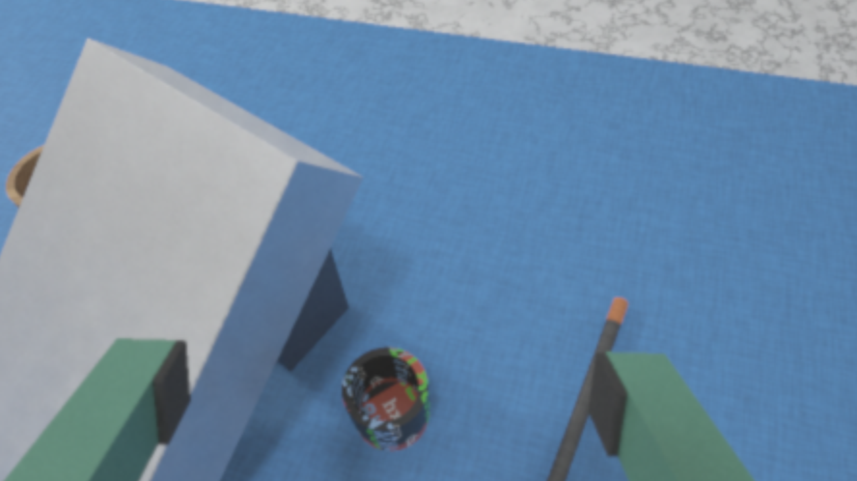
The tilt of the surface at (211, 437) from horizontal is 90°.
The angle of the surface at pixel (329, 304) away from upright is 0°.
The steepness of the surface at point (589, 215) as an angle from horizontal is 0°.
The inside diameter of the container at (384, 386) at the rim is 30 mm.
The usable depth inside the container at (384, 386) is 25 mm.
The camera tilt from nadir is 35°.
